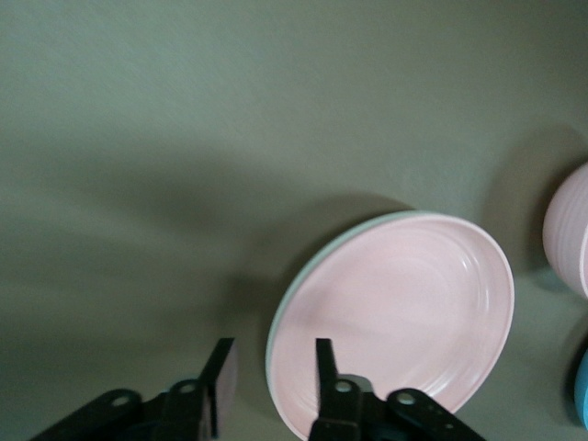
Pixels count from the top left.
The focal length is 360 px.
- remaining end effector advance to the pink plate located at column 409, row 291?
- 10.9 cm
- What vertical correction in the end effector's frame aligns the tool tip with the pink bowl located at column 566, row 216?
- 5.8 cm up
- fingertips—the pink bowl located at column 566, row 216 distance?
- 26.0 cm
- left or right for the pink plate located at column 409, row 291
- right
